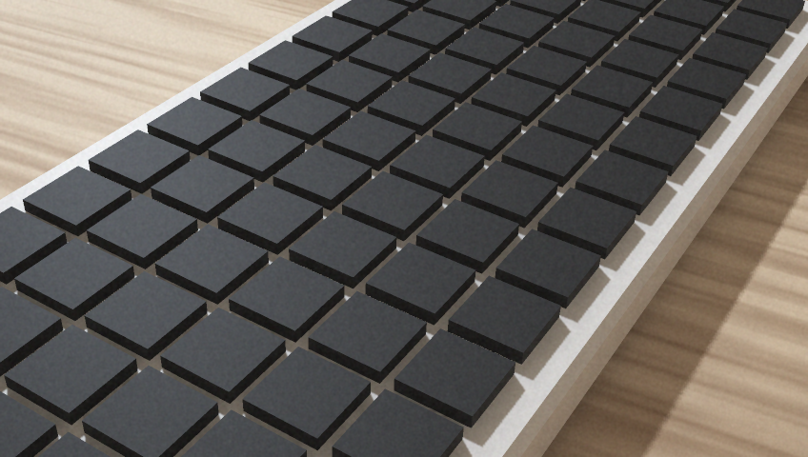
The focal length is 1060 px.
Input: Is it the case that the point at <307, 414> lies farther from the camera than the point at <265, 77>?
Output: no
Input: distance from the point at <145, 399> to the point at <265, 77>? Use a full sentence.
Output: The distance of the point at <145, 399> from the point at <265, 77> is about 11.4 centimetres.
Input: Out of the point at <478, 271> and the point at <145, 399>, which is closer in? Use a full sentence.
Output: Checking the point at <478, 271> against the point at <145, 399>, the one with less depth is the point at <145, 399>.
